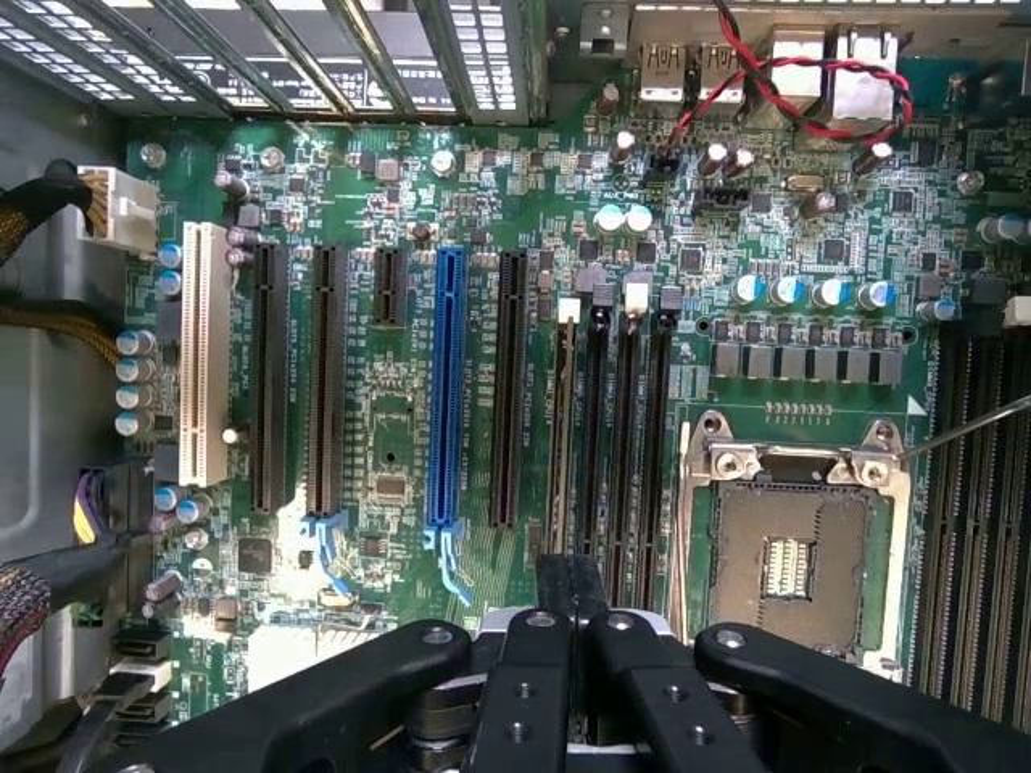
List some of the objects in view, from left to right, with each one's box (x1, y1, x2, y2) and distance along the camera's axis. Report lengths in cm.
- white power connector: [77, 166, 159, 256]; 19.9 cm
- green motherboard: [127, 61, 1029, 720]; 20.8 cm

